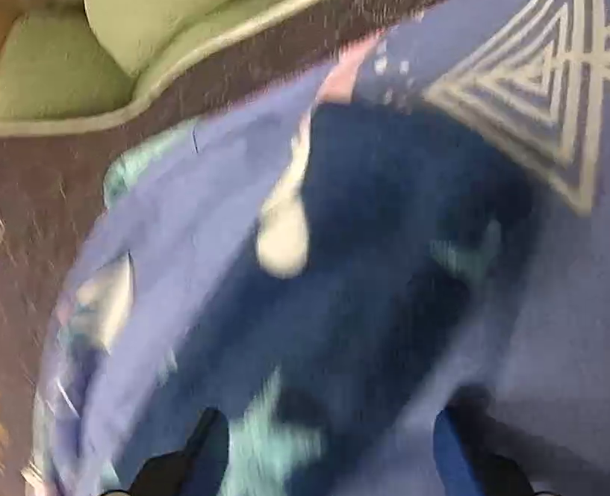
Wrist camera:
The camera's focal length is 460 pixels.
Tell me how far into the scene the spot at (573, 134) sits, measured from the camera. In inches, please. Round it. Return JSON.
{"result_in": 4}

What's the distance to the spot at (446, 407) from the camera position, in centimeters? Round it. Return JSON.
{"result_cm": 10}

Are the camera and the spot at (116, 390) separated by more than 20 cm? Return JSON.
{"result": true}

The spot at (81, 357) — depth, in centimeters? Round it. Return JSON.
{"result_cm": 34}

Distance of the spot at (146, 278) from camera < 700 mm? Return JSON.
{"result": true}

